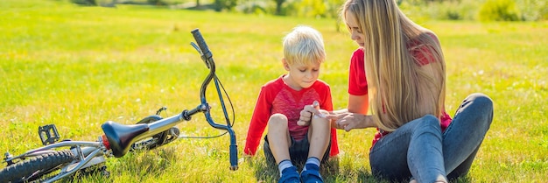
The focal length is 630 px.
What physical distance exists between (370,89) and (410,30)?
448 mm

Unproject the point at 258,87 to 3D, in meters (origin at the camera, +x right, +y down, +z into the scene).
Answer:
(-0.22, -0.06, 9.01)

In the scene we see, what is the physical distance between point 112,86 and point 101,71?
5.72ft

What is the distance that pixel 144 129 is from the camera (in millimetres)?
3574

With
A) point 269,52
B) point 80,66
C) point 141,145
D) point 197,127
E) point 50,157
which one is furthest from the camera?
point 269,52

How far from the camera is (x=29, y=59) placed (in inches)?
455

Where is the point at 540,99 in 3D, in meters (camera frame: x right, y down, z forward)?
(3.29, 0.10, 7.80)

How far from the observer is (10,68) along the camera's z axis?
32.9 feet

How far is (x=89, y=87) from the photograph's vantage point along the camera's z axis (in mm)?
8469

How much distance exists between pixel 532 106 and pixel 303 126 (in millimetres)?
4060

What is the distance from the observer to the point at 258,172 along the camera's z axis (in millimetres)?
4336

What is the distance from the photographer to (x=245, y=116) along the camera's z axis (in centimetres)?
682

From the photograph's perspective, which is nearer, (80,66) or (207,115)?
(207,115)

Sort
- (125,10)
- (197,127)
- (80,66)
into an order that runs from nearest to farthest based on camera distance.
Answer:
(197,127) < (80,66) < (125,10)

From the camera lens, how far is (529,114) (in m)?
6.85

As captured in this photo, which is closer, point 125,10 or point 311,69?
point 311,69

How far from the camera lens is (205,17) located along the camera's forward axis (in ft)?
112

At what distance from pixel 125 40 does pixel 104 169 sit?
43.4 feet

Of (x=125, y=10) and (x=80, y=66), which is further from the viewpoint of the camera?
(x=125, y=10)

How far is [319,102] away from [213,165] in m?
0.86

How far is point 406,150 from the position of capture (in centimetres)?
384

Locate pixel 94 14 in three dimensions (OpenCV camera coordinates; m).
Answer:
(-6.99, -3.00, 24.59)

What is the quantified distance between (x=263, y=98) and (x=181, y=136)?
0.85 meters
